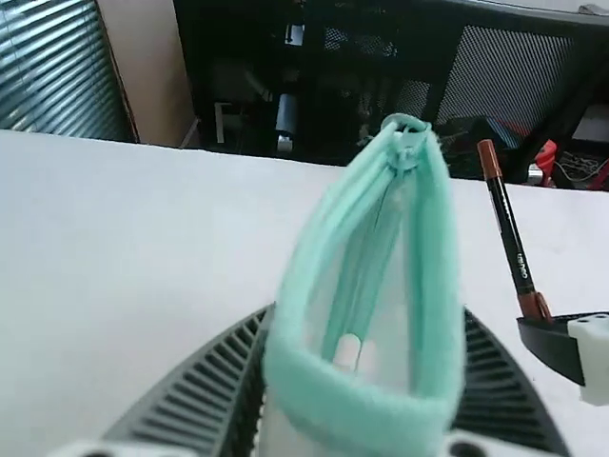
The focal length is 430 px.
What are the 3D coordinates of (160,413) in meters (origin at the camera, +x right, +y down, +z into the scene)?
(-0.028, 0.035, 0.083)

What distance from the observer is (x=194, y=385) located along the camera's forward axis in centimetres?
9.2

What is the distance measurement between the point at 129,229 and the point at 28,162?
186 millimetres

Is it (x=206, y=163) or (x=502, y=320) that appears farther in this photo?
(x=206, y=163)

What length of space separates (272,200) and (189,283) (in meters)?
0.135

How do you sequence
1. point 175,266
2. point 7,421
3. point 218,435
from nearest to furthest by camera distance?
point 218,435 → point 7,421 → point 175,266

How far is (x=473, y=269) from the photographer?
1.257 ft

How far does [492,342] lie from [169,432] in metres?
0.072

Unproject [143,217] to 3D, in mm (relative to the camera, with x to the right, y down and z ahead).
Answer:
(-157, -17, 422)

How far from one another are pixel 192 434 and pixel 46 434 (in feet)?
0.792

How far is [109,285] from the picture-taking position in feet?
1.162

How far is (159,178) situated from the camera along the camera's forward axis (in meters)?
0.474

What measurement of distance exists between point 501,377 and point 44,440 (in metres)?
0.276

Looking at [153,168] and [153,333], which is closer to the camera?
[153,333]

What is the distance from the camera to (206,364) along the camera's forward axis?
0.098 meters

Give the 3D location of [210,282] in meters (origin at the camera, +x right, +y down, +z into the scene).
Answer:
(-0.078, 0.040, 0.359)

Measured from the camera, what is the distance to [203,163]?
0.501 m

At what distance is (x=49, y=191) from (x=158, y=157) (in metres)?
0.119

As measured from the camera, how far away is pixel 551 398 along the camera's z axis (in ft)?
0.957

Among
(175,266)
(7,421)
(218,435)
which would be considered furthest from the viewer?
(175,266)

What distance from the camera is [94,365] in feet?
0.980

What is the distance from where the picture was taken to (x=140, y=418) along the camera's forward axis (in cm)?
8.1
